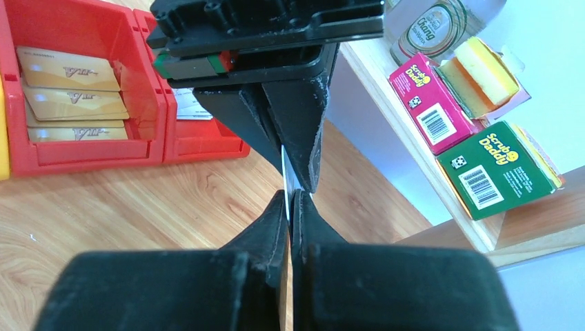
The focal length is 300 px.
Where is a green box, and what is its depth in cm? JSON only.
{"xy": [498, 177], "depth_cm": 25.8}
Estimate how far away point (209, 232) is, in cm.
34.4
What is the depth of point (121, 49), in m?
0.345
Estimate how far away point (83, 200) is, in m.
0.280
